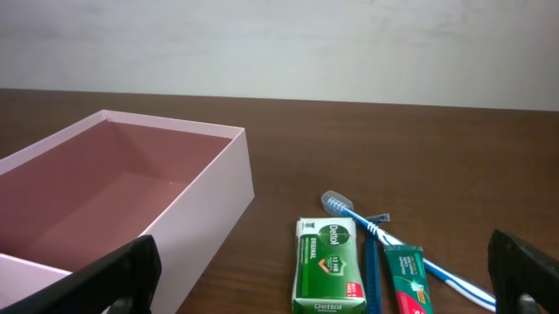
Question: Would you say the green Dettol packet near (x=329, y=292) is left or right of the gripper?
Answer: right

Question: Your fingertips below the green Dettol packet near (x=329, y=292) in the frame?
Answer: no

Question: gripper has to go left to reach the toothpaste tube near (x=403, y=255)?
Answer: no

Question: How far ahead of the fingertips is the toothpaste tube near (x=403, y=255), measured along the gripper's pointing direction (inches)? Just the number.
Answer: 5.5

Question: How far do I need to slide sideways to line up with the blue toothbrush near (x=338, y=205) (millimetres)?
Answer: right: 26

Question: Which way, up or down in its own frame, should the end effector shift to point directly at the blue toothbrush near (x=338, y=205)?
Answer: down

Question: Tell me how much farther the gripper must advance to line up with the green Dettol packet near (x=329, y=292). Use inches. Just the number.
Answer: 3.7

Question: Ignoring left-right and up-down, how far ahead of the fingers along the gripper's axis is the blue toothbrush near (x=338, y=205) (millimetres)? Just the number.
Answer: 202

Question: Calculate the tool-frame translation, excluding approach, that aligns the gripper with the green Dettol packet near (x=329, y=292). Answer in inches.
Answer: right: 0.5 and down: 5.2

